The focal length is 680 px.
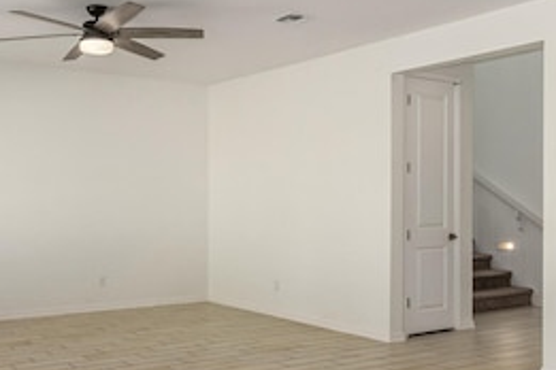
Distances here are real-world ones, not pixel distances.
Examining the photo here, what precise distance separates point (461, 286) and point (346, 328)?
1192 mm

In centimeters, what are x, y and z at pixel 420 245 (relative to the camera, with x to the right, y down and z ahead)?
(122, 55, 644)

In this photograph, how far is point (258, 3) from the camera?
482 cm

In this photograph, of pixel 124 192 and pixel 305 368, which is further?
pixel 124 192

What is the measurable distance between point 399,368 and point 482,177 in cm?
452

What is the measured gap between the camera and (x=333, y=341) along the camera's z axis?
19.6 feet

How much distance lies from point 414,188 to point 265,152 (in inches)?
65.5

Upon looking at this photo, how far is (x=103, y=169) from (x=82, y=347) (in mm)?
2430

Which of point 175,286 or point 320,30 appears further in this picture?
point 175,286

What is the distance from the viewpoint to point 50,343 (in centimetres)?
545

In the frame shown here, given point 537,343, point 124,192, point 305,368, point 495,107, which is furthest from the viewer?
point 495,107

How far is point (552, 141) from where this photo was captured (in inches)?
199

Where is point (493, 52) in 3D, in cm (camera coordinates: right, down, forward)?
(151, -96, 541)

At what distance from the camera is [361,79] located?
6318 millimetres

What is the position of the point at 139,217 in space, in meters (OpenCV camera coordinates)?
(-1.57, 0.37, 7.51)

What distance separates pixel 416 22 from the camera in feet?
18.3

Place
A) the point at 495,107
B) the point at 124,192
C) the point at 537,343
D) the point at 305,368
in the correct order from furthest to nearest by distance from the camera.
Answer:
the point at 495,107 → the point at 124,192 → the point at 537,343 → the point at 305,368

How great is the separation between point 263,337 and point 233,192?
7.08ft

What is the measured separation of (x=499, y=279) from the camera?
837 centimetres

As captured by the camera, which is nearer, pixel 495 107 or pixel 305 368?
pixel 305 368

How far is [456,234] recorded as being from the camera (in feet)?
22.3

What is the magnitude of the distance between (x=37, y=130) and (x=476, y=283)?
16.7ft

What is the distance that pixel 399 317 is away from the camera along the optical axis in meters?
6.15
